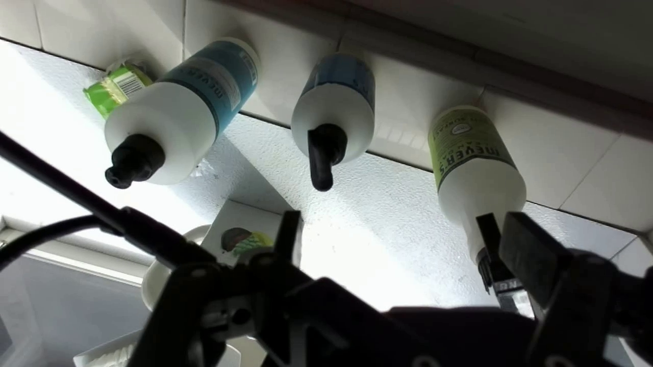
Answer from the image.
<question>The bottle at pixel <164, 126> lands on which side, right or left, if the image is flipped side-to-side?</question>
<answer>right</answer>
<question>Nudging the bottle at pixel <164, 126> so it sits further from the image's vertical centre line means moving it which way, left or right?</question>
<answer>left</answer>
